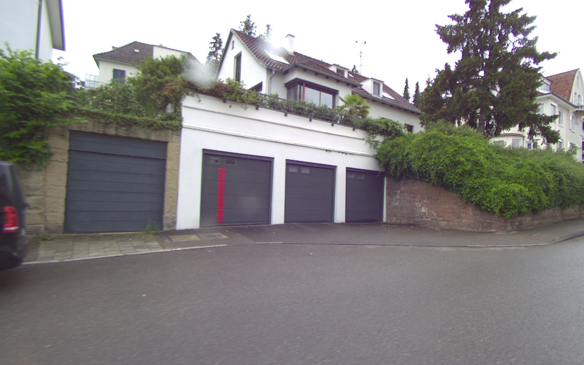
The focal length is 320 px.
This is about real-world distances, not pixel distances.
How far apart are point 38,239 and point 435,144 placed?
1297cm

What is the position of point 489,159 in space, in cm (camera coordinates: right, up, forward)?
(773, 84, 1244)

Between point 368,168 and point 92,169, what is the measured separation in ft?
35.9

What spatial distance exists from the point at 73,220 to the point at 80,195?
680mm

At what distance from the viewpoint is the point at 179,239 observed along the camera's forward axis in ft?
27.2

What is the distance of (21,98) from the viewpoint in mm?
7881

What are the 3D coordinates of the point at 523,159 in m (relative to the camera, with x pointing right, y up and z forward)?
(8.59, 0.81, 11.79)

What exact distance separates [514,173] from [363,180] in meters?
5.85

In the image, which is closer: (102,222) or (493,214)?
(102,222)

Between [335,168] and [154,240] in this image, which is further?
[335,168]

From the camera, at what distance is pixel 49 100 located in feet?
26.6

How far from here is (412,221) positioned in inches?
537

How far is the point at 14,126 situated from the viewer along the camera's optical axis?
7.92 meters

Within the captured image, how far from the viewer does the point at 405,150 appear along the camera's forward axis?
45.0 feet

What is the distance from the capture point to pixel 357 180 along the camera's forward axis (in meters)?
14.8

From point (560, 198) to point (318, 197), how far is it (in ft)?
33.3

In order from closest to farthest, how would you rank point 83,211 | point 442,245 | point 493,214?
point 442,245 < point 83,211 < point 493,214

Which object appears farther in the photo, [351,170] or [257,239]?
[351,170]

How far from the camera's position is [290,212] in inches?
498

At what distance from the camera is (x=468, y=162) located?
1187 centimetres

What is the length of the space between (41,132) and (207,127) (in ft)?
14.2

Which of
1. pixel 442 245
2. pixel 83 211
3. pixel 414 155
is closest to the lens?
pixel 442 245

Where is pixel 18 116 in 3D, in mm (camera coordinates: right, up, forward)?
(-6652, 1531, 7952)
